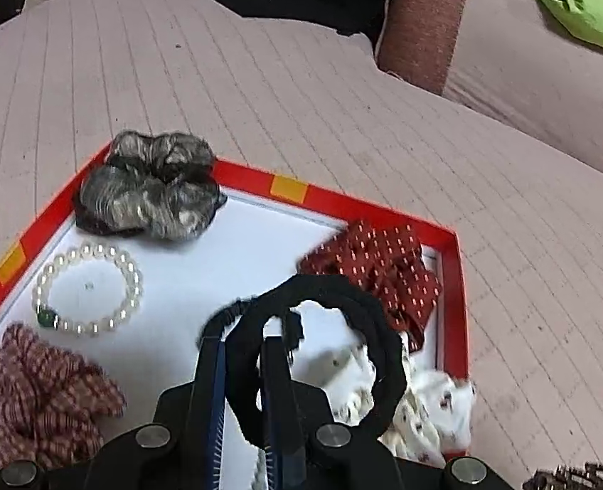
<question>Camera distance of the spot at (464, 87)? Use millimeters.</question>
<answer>563</answer>
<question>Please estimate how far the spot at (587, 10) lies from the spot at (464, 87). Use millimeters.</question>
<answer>226</answer>
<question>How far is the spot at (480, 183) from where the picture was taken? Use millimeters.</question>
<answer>418</answer>
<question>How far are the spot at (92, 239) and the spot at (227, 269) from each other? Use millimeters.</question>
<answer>91</answer>
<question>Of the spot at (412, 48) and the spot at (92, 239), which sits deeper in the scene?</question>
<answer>spot at (412, 48)</answer>
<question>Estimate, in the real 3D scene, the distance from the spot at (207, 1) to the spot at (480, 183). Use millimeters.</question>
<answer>463</answer>
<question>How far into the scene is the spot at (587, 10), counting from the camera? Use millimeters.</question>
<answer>433</answer>
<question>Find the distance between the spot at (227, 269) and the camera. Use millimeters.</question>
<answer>269</answer>
